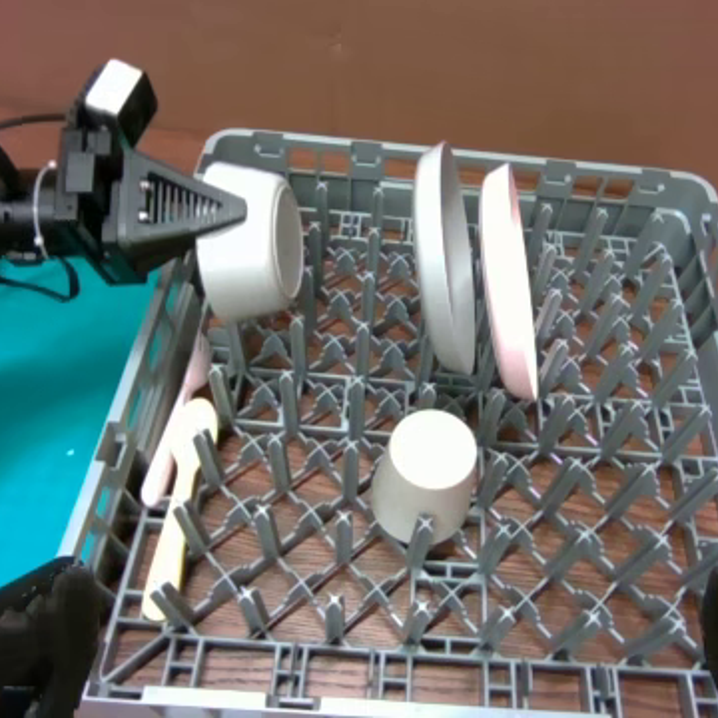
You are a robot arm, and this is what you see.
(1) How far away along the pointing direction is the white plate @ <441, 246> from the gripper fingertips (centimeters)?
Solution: 35cm
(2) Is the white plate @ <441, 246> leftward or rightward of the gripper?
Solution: right
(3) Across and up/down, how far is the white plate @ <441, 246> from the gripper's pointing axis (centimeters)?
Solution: right 3cm, down 4cm
